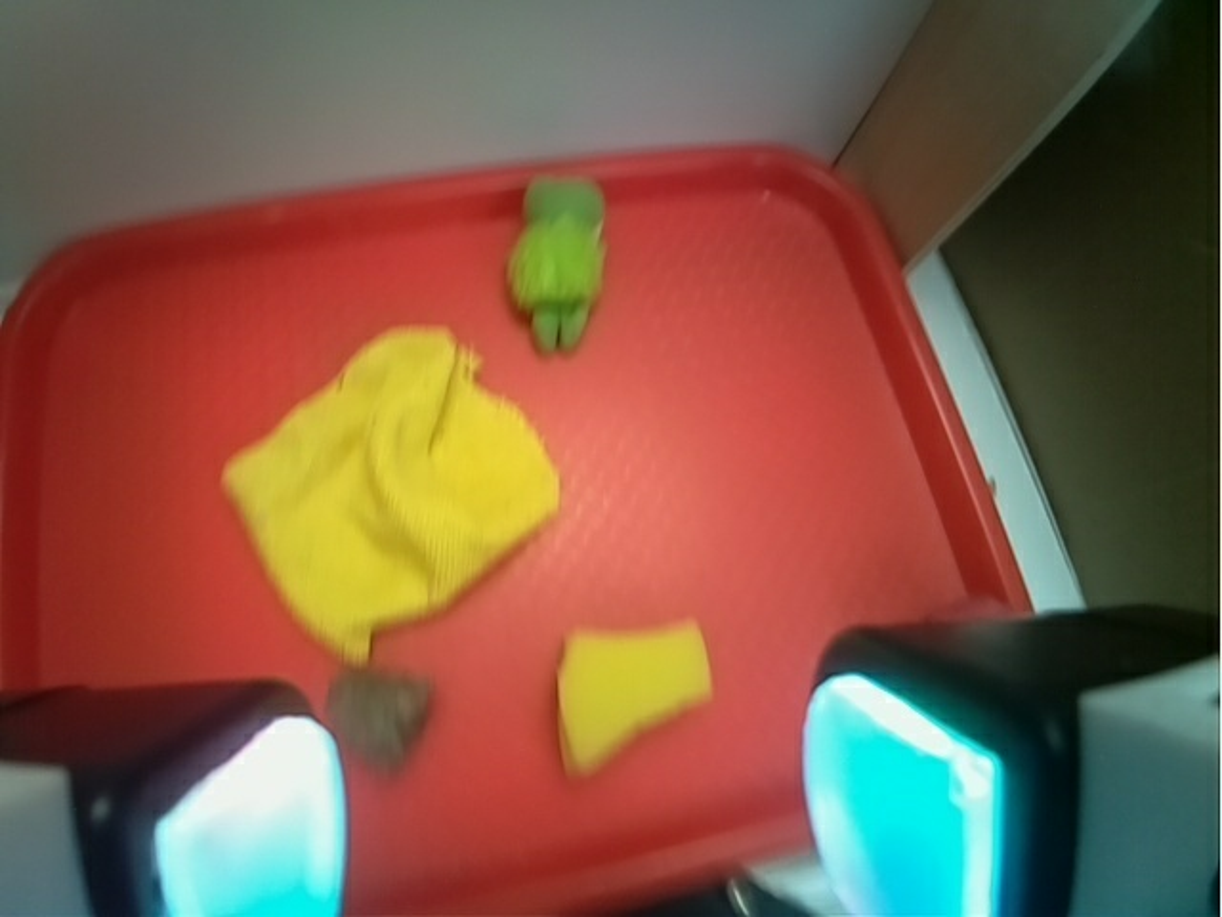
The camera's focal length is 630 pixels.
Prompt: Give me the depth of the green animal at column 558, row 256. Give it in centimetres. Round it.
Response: 27 centimetres.

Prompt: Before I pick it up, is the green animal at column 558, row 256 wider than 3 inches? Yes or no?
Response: No.

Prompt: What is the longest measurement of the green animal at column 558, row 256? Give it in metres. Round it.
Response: 0.08 metres.

